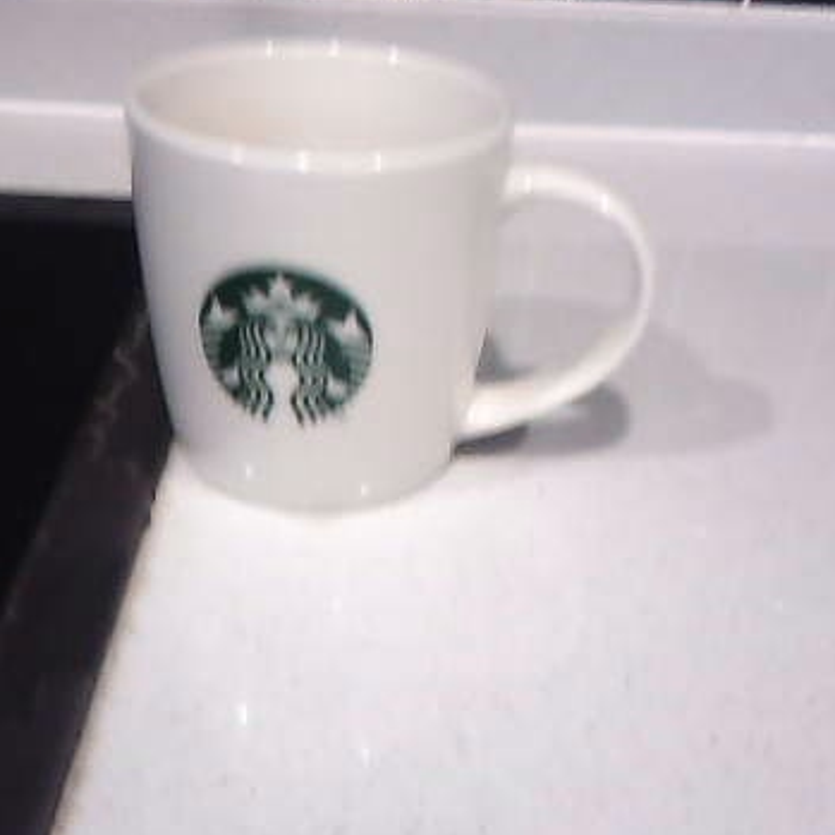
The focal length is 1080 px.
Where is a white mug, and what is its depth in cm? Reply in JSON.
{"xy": [324, 281], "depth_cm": 22.9}
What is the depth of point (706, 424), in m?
0.31
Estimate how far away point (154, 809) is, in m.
0.20
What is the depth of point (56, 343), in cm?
42.3
